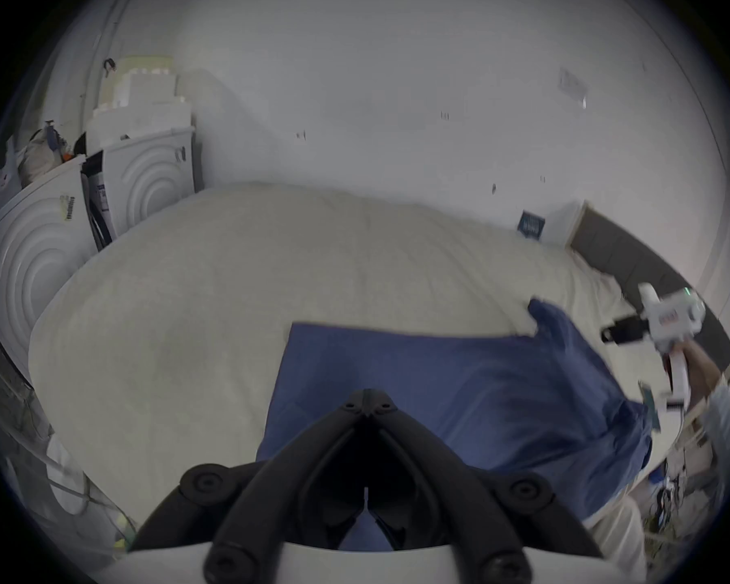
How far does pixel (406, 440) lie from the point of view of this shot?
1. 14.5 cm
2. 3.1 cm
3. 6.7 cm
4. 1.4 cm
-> 3
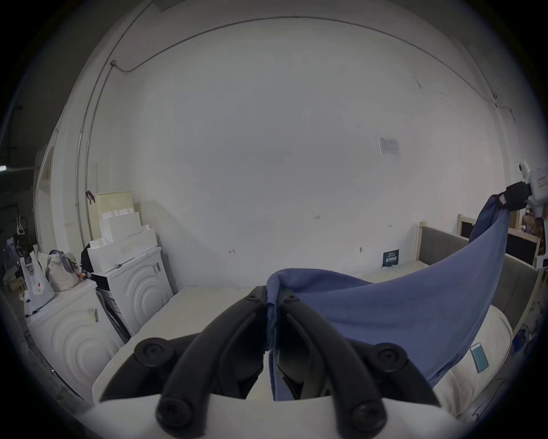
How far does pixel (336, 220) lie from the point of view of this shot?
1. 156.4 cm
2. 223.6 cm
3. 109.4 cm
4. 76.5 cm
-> 3
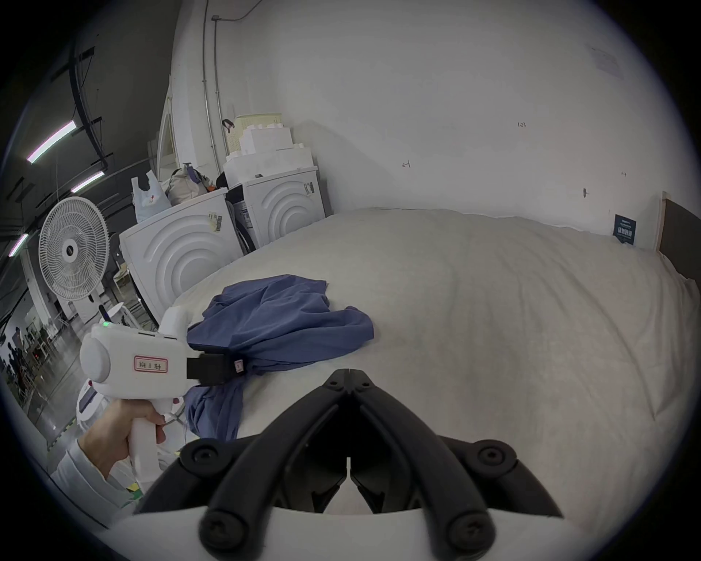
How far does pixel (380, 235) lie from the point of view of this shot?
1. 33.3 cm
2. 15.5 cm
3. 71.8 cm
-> 3
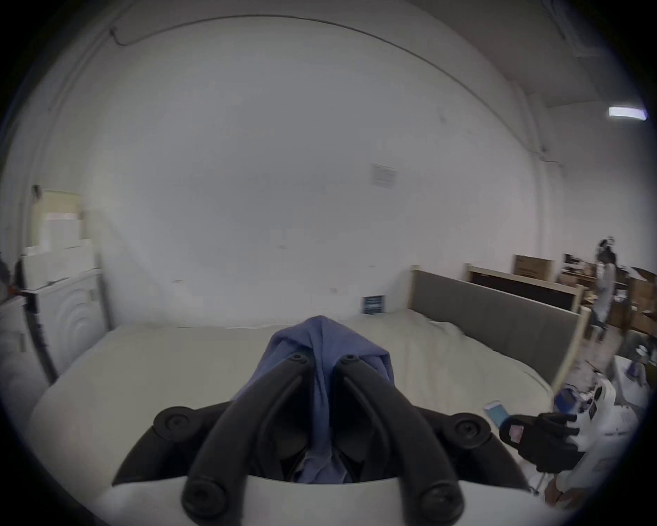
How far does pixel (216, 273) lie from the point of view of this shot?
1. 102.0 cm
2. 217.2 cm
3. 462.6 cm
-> 1
